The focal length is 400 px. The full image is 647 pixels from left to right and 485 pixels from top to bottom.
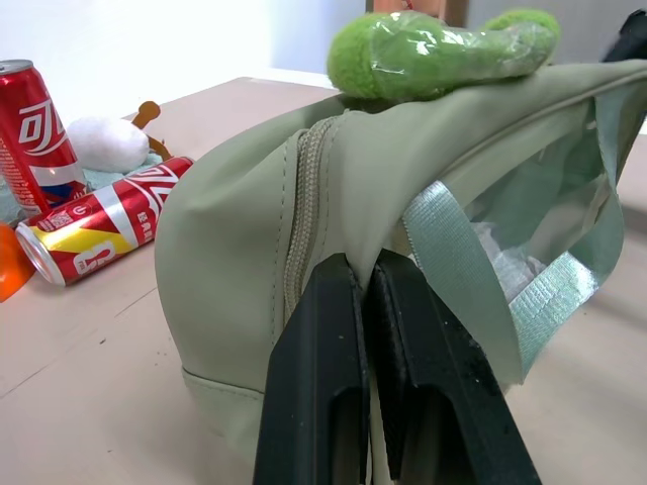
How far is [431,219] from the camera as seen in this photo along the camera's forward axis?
10.8cm

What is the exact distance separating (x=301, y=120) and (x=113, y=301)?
226 millimetres

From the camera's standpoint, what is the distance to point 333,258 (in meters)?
0.096

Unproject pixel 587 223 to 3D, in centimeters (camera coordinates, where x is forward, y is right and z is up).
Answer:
(18.9, 12.6, 0.9)

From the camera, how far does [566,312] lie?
0.179 meters

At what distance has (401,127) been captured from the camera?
0.364ft

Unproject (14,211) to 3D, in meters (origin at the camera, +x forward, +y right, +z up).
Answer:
(0.355, -0.278, 0.028)

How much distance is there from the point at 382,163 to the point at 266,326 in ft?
0.198

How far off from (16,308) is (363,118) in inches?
11.85

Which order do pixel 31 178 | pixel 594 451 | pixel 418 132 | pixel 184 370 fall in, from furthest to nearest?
pixel 31 178 → pixel 594 451 → pixel 184 370 → pixel 418 132

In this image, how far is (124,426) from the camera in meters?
0.205

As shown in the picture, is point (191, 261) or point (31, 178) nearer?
point (191, 261)

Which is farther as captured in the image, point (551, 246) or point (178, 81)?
point (178, 81)

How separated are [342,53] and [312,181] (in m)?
0.047

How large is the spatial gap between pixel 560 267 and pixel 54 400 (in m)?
0.273

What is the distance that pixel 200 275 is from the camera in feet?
0.414

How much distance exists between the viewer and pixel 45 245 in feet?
0.888

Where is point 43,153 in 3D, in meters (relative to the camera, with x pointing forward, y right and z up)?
(0.312, -0.221, 0.071)

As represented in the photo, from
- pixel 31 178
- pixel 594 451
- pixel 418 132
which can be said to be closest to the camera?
pixel 418 132

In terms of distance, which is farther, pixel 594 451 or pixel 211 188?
pixel 594 451

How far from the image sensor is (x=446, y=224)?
0.109 meters

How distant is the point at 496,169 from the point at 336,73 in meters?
0.062

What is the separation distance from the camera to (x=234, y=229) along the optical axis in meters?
0.118
